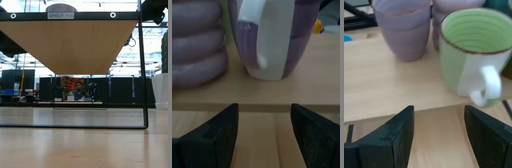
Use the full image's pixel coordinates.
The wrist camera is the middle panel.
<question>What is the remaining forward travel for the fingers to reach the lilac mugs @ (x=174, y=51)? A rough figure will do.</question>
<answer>3 centimeters</answer>
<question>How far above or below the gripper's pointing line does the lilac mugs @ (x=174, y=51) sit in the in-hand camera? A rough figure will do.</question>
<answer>Up 4 centimeters</answer>
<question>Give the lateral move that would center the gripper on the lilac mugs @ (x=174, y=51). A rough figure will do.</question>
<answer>Left 7 centimeters</answer>
